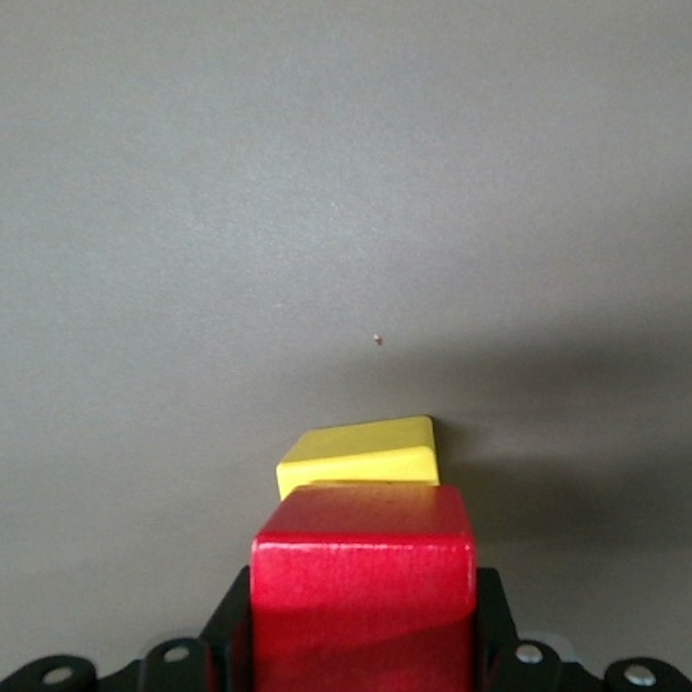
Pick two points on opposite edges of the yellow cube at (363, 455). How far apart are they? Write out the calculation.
Physical span ≈ 4.9 cm
Edge pixels: (278, 464), (435, 449)
Span in pixels = sqrt((435 - 278)^2 + (464 - 449)^2) = 158 px
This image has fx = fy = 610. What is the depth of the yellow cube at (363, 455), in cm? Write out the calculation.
Depth = focal length * physical span / span in pixels = 610 * 4.9 / 158 = 18.9 cm
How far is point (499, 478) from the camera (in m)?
0.24
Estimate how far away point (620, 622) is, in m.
0.24
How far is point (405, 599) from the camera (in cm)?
13.8
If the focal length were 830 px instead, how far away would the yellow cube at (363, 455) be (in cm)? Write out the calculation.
Depth = focal length * physical span / span in pixels = 830 * 4.9 / 158 = 25.7 cm
